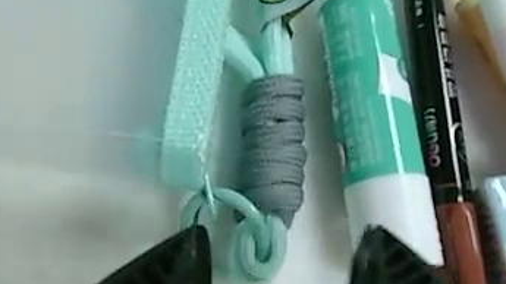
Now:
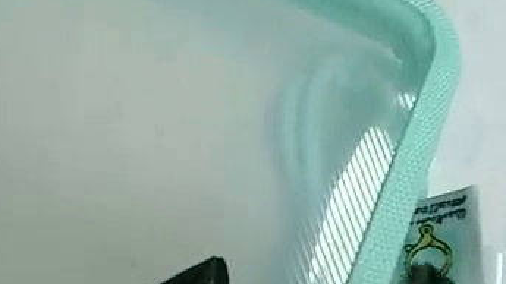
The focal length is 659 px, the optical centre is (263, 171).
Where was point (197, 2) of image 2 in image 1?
out of view
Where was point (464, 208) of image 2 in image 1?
out of view
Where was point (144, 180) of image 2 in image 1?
out of view
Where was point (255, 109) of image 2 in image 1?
out of view
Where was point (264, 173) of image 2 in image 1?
out of view
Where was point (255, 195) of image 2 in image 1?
out of view
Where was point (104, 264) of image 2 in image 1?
out of view
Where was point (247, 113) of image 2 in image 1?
out of view
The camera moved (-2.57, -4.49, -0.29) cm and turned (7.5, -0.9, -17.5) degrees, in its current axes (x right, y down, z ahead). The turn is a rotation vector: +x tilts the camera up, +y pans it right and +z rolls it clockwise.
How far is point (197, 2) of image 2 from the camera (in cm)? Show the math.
Match in image 1: out of view, so can't triangulate
Depth: about 19.9 cm
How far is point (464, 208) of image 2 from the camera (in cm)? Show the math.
Match in image 1: out of view, so can't triangulate
Depth: about 16.8 cm
